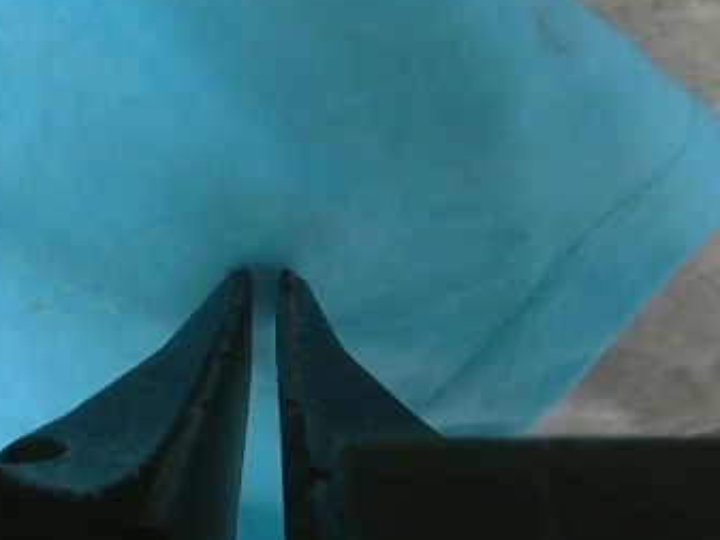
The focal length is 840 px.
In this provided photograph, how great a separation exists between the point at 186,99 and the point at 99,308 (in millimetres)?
43

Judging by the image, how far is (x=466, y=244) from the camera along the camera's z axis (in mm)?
155

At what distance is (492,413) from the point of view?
0.187 m

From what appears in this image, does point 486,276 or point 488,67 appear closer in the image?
point 488,67

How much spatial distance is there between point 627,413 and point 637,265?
0.051 meters

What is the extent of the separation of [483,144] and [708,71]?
1.69 inches

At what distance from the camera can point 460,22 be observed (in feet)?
0.415

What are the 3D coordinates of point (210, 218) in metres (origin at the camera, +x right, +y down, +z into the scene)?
(-0.025, -0.009, 0.139)

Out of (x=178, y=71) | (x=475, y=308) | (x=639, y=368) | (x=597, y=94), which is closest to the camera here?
(x=178, y=71)

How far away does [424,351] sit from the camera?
16.9 cm

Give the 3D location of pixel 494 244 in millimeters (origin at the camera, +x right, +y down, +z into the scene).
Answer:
(24, -5, 157)

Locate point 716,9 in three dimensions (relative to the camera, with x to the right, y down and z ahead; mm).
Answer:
(60, -44, 141)

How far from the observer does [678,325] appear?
192 millimetres

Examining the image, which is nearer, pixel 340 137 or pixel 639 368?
pixel 340 137

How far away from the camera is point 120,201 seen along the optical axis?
133 millimetres

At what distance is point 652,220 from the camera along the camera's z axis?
6.52 inches

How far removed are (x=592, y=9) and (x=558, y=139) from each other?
23 mm

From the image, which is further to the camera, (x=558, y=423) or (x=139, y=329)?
(x=558, y=423)

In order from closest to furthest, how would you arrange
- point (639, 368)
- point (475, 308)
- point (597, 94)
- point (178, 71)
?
point (178, 71) → point (597, 94) → point (475, 308) → point (639, 368)

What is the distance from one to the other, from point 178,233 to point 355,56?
0.042 meters

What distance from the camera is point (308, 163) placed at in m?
0.136

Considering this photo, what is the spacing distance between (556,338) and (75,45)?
112 millimetres

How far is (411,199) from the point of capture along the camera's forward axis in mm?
146
